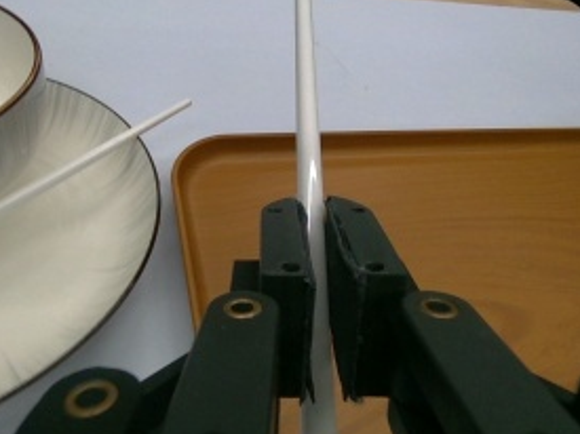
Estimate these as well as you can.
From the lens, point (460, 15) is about 468 millimetres away.
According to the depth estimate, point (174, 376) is 68 millimetres from the camera.
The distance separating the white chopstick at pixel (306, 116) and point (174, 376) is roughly 84 millimetres.
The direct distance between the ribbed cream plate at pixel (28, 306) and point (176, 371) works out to 131 millimetres.
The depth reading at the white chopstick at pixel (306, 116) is 130 millimetres.
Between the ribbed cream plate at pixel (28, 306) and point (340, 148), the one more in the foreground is the ribbed cream plate at pixel (28, 306).
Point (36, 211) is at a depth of 195 millimetres.
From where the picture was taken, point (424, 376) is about 64 millimetres away.
